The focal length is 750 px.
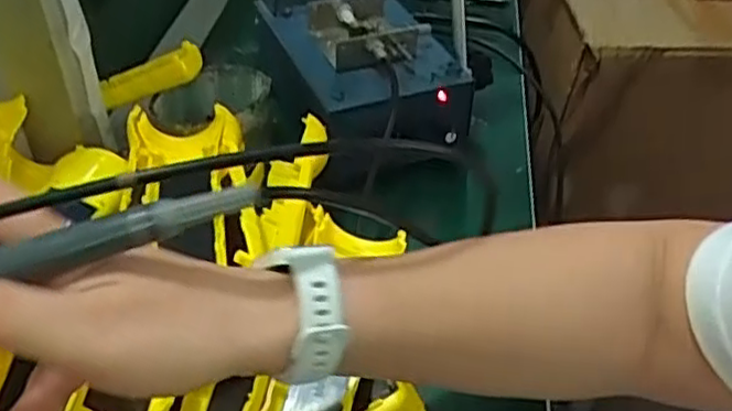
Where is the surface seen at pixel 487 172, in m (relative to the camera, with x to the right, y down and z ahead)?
(0.090, -0.024, 0.549)

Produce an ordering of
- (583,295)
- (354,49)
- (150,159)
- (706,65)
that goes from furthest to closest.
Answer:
(706,65) > (354,49) > (150,159) > (583,295)

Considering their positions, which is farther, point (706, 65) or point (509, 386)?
point (706, 65)

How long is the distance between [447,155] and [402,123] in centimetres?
4.4

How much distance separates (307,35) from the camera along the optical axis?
0.562 meters

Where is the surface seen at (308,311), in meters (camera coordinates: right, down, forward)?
(-0.021, 0.039, 0.277)

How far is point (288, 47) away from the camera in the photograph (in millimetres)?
549

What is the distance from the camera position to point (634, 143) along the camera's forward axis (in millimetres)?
658

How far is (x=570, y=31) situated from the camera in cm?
74.0

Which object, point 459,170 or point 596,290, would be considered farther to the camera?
point 459,170

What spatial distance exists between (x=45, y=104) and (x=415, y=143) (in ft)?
0.794

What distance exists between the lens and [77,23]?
459mm

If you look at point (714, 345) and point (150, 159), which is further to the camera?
point (150, 159)

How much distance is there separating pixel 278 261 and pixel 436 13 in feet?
1.533

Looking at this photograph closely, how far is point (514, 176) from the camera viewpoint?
550mm

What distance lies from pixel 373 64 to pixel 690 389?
29.0cm

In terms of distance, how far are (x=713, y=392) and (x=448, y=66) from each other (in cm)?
28.1

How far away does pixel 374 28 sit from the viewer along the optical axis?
53.7cm

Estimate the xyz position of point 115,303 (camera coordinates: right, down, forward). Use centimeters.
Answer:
(-8.3, 3.2, 24.6)

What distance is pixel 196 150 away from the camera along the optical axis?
1.482ft

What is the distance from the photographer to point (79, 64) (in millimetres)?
468

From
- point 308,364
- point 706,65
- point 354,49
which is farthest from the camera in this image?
point 706,65

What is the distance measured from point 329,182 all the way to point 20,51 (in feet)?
0.699
